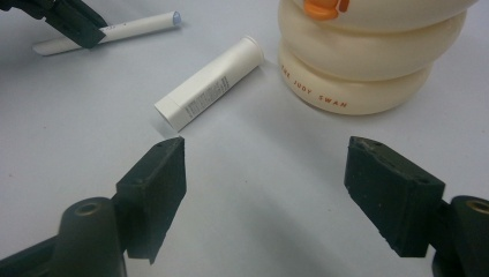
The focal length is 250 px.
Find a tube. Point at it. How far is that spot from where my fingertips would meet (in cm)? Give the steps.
Where the fingertips would meet: at (263, 157), depth ≈ 11.2 cm
Tube: at (208, 83), depth ≈ 17.5 cm
Forward = object depth − fingertip depth = 17.5 − 11.2 = 6.3 cm
Right of the fingertips ≈ -3.4 cm
Down from the fingertips ≈ -4.7 cm
Straight-line distance = √(forward² + right² + down²) = √(6.3² + (-3.4)² + (-4.7)²) = 8.6 cm
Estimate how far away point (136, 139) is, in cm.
18.4
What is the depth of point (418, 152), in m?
0.15
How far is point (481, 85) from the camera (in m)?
0.17
